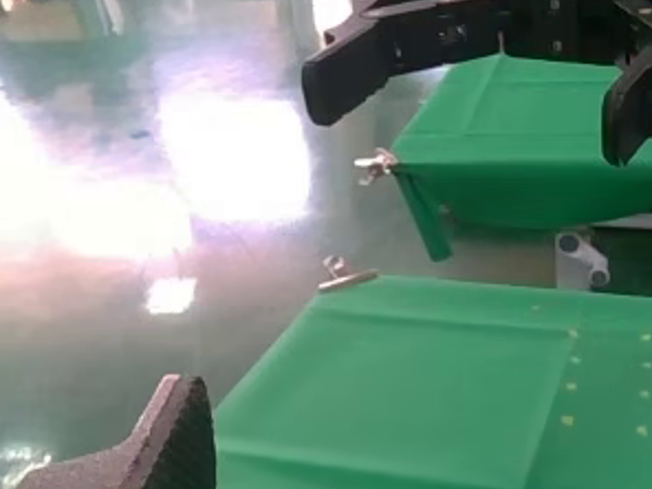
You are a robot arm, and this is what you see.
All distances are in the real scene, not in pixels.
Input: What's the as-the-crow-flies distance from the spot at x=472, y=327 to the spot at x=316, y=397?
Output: ~209 millimetres.
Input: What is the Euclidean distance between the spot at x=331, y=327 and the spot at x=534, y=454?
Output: ~306 millimetres.
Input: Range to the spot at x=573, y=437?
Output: ~876 millimetres.
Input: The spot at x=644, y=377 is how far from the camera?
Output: ~951 millimetres.
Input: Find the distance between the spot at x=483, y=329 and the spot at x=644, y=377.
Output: ~190 millimetres.
